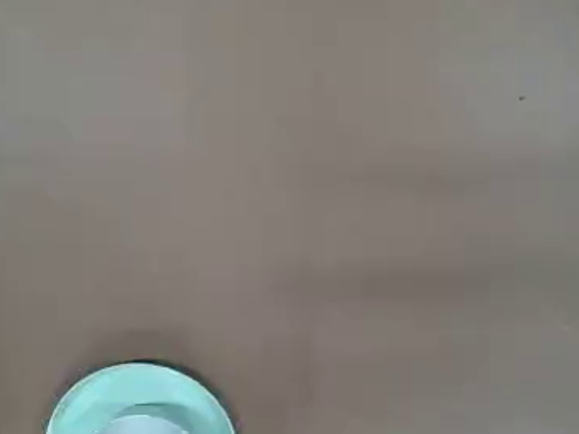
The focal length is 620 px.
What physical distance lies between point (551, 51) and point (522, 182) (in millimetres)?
115

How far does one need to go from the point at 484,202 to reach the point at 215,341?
0.918 feet

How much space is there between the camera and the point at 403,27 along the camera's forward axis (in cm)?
55.6

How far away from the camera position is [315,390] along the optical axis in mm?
593

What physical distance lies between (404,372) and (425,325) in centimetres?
5.1

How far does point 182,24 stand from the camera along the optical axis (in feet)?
1.775

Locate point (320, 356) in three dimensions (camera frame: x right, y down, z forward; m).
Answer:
(0.029, 0.135, 0.589)

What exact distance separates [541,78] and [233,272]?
1.063 ft

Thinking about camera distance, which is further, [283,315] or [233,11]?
[283,315]

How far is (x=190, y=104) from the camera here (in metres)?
0.550

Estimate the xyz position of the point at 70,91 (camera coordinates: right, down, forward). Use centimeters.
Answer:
(-19.4, -11.1, 54.1)

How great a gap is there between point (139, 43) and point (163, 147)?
0.299 ft

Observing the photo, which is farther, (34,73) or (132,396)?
(132,396)

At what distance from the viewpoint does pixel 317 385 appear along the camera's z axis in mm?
593

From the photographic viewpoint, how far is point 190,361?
58.1 cm

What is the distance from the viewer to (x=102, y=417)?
1.880 ft

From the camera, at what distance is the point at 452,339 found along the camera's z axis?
59.6cm

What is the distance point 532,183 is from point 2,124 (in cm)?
48.2

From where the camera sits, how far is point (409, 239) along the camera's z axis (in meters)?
0.580

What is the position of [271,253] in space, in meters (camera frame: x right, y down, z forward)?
(-0.018, 0.035, 0.573)
